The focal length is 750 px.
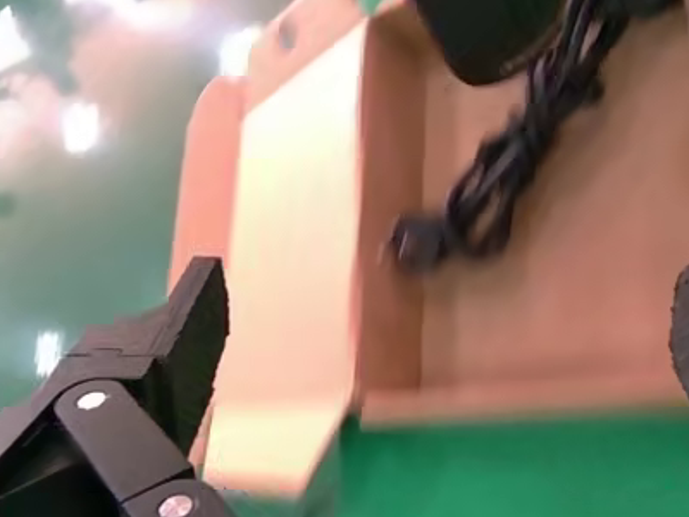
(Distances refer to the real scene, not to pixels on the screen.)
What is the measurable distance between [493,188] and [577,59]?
0.079 meters

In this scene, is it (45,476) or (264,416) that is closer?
(45,476)

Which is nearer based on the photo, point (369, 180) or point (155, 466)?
point (155, 466)

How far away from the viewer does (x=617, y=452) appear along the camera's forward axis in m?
0.343

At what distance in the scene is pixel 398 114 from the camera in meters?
0.447

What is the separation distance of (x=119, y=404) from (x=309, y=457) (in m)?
0.329

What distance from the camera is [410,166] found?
0.444m

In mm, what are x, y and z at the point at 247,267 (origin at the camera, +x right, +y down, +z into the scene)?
(-65, 6, 516)

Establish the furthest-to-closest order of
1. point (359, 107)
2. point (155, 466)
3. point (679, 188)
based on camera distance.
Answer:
point (359, 107) → point (679, 188) → point (155, 466)

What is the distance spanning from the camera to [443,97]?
1.482 ft

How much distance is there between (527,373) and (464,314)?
50 mm

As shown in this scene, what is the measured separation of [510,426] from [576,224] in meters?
0.109

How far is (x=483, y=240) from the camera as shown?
400mm

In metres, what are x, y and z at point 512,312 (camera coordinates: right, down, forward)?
(0.089, 0.029, 0.391)

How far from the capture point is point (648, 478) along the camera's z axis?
1.090 ft

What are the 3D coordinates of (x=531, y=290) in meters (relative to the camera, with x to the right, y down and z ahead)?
(0.098, 0.017, 0.387)

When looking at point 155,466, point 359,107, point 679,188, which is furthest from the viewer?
point 359,107

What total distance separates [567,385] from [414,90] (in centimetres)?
20.3

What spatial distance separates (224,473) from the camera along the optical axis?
473 millimetres

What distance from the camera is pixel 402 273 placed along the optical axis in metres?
0.422

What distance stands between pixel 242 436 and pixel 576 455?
0.213 m

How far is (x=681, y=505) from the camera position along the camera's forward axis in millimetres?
321

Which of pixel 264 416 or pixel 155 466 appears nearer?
pixel 155 466
